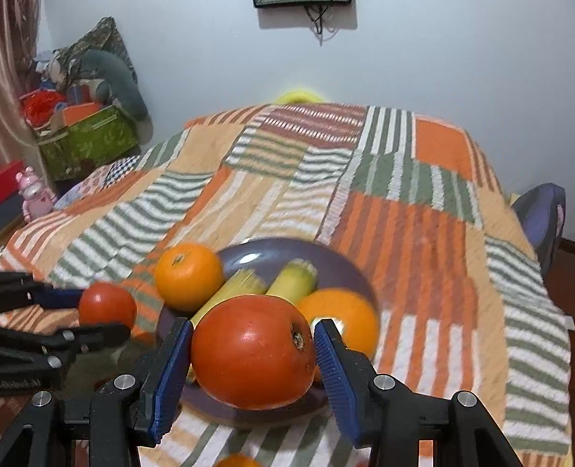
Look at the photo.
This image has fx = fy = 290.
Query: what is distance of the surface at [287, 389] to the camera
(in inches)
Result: 4
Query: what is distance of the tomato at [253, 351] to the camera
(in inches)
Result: 4
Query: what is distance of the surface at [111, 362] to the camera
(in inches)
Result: 8
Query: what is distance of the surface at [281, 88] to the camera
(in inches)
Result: 47
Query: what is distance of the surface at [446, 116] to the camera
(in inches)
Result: 41
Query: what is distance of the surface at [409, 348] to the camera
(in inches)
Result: 8
